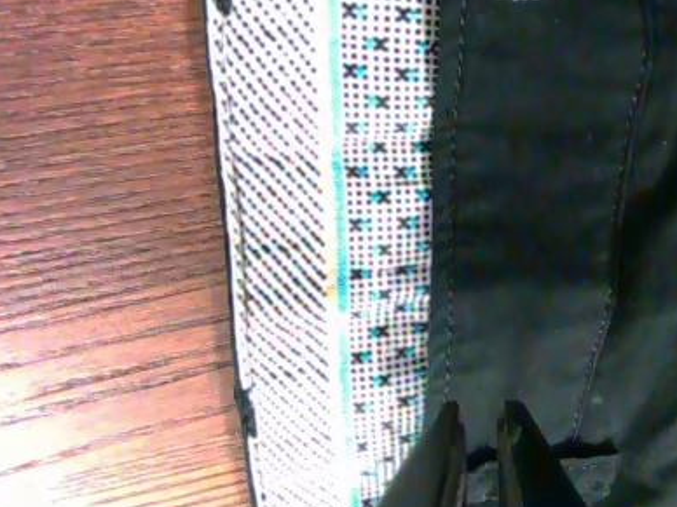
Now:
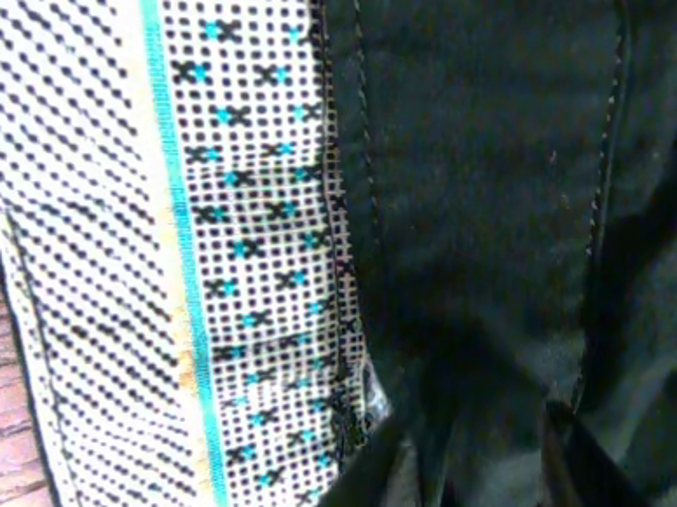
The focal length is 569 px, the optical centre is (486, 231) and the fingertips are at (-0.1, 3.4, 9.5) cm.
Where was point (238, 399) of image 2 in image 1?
[363, 312]
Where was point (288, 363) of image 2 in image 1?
[400, 287]
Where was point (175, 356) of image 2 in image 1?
[325, 272]
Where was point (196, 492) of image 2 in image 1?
[328, 379]
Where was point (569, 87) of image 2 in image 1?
[605, 87]
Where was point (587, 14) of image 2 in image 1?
[622, 36]
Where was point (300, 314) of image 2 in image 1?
[412, 250]
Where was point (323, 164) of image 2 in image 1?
[433, 140]
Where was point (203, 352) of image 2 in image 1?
[343, 272]
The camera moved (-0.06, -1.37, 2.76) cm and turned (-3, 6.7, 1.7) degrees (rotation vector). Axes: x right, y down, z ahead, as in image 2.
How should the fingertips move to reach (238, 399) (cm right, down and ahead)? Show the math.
Match in image 1: (363, 312)
Lens distortion: small
With the camera's turn undone = (363, 312) rotated by (3, -6.7, -1.7) degrees = (294, 289)
Disparity in y = 289 - 399 = -110 px
Pixels from centre = 289 - 231 = 58 px
Depth = (focal length * move down - pixels from centre * move ahead) / disparity = (569 * (-1.37) - 58 * 2.76) / (-110) = (-779.53 - 160.08) / (-110) = -939.61 / (-110) = 8.5 cm
Right of the camera = (x - centre x) * depth / focal length = (238 - 486) * 8.5 / 569 = -3.7 cm
Down from the camera = (y - centre y) * depth / focal length = (399 - 231) * 8.5 / 569 = 2.5 cm
From the fingertips = (right, down, depth) - fingertips = (-3.7, 2.5, 8.5) - (-0.1, 3.4, 9.5) = (-3.6, -0.9, -1.0) cm
If I closed now, would that point be between the fingertips? maybe
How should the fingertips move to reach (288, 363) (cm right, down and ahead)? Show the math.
Match in image 1: (400, 287)
Lens distortion: small
With the camera's turn undone = (400, 287) rotated by (3, -6.7, -1.7) degrees = (332, 262)
Disparity in y = 262 - 363 = -101 px
Pixels from centre = 262 - 231 = 31 px
Depth = (focal length * move down - pixels from centre * move ahead) / disparity = (569 * (-1.37) - 31 * 2.76) / (-101) = (-779.53 - 85.56) / (-101) = -865.09 / (-101) = 8.6 cm
Right of the camera = (x - centre x) * depth / focal length = (288 - 486) * 8.6 / 569 = -3.0 cm
Down from the camera = (y - centre y) * depth / focal length = (363 - 231) * 8.6 / 569 = 2.0 cm
From the fingertips = (right, down, depth) - fingertips = (-3.0, 2.0, 8.6) - (-0.1, 3.4, 9.5) = (-2.9, -1.4, -0.9) cm
If I closed now, would that point be between the fingertips? maybe
